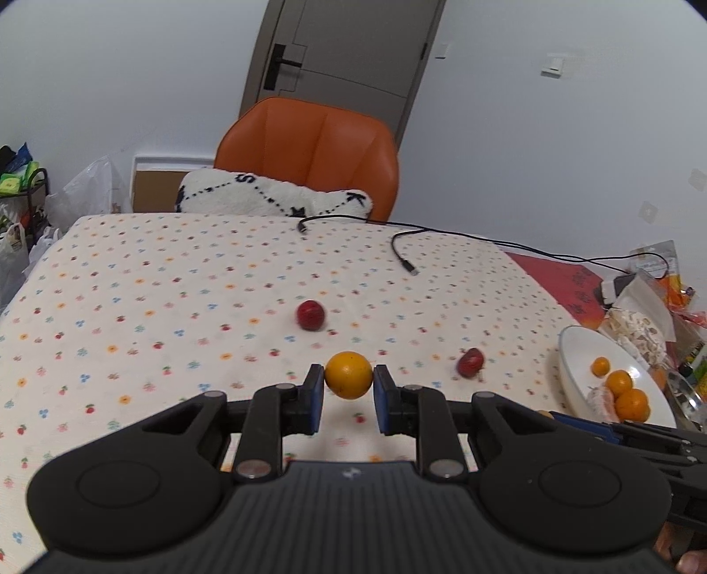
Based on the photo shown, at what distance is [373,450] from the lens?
19.3 centimetres

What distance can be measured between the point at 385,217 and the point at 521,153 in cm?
67.4

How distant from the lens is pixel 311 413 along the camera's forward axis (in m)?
0.100

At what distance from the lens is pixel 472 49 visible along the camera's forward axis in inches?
44.95

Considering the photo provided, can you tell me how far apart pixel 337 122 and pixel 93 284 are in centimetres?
76.8

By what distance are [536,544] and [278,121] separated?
919 mm

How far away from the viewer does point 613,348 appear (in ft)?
1.082

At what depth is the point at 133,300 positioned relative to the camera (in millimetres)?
237

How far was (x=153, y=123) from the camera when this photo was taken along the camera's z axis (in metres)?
1.169

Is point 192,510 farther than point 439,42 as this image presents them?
No

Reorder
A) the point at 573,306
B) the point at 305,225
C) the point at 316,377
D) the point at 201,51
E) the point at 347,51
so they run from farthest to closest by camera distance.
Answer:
the point at 347,51, the point at 201,51, the point at 573,306, the point at 305,225, the point at 316,377

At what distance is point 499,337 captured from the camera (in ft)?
1.119

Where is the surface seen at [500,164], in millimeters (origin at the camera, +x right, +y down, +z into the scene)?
(583, -507, 1117)

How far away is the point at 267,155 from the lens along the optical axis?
79.6cm

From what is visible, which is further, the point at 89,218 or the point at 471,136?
the point at 471,136

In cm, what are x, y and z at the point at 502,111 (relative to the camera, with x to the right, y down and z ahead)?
(60.7, -73.8, 106.7)

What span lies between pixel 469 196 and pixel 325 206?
78.8 centimetres

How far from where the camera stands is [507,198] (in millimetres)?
1103

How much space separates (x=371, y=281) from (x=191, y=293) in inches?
7.59

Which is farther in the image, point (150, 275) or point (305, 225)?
point (305, 225)

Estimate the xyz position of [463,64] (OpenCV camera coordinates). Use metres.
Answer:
(0.532, -1.096, 1.215)

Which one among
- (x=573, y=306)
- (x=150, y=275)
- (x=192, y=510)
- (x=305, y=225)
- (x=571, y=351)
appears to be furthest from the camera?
(x=573, y=306)

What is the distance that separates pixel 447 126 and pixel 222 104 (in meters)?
1.066
